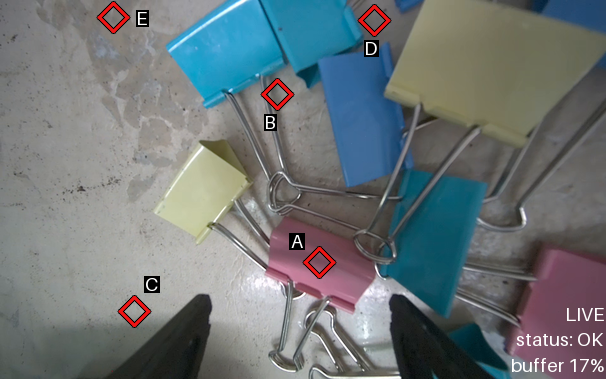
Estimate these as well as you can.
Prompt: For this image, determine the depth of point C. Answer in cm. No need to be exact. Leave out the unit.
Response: 17

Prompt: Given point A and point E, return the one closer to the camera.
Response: point A

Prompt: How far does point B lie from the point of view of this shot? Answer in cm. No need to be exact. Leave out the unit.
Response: 12

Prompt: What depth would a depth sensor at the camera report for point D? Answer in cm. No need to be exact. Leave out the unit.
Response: 10

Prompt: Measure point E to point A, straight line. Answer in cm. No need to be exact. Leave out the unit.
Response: 19

